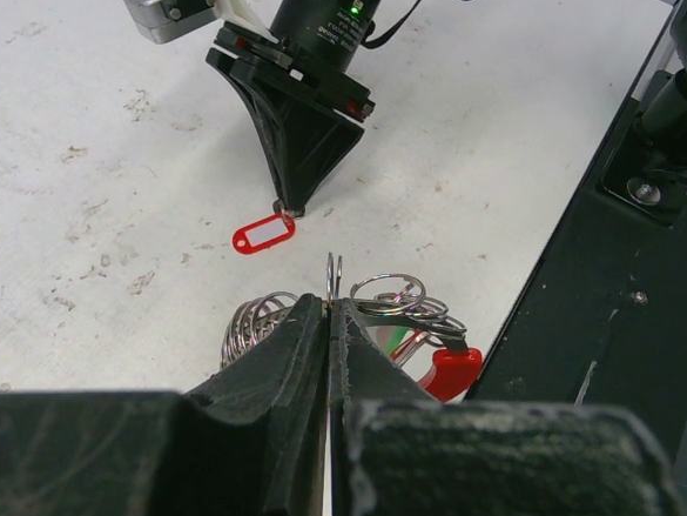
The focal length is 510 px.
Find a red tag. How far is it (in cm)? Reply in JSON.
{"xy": [256, 236], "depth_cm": 38.2}
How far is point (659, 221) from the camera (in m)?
0.428
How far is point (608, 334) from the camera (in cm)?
37.3
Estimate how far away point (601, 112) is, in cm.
49.3
